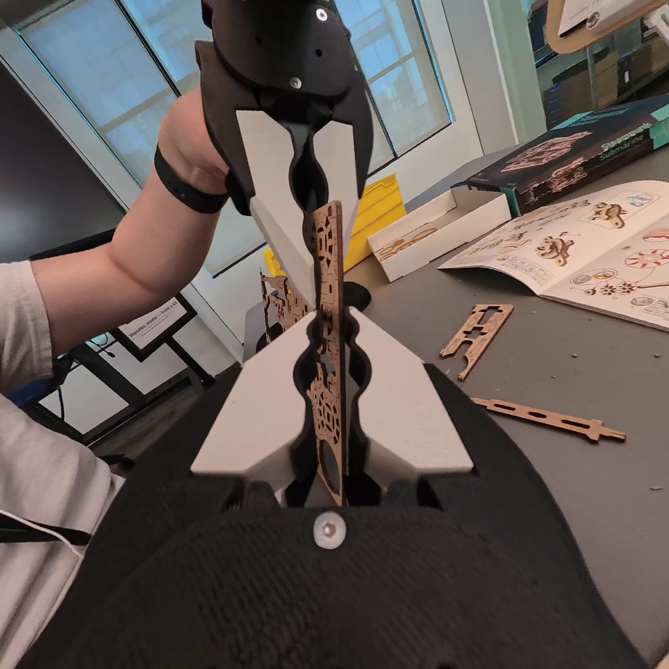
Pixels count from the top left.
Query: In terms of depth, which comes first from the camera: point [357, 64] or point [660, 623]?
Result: point [660, 623]
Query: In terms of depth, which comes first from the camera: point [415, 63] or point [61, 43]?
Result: point [61, 43]
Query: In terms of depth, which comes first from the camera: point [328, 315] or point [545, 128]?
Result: point [328, 315]
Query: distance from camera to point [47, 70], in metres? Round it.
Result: 2.1 m
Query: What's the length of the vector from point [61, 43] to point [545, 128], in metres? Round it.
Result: 4.2 m
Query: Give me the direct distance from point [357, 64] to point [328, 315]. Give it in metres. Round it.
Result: 3.5 m
